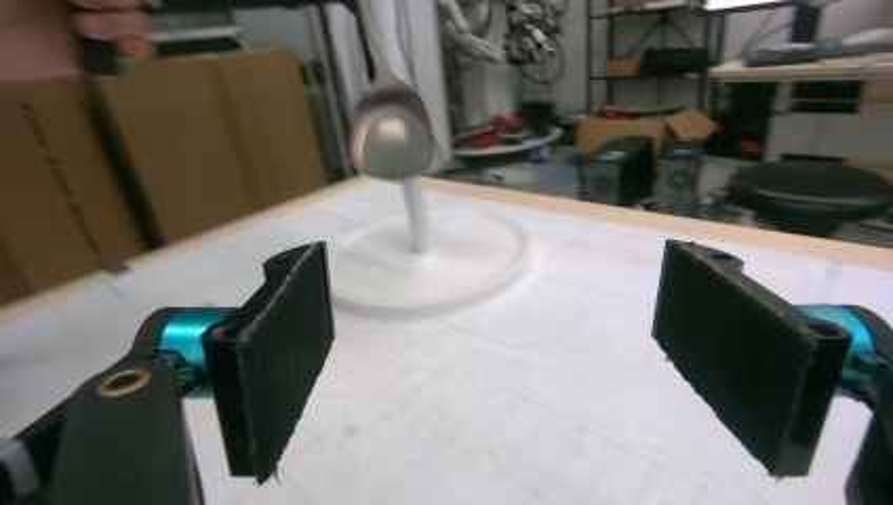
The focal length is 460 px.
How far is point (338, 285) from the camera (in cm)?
40.5
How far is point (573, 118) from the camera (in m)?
3.317
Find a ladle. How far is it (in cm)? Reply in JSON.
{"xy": [392, 142], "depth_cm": 36.3}
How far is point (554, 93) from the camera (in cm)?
351.2
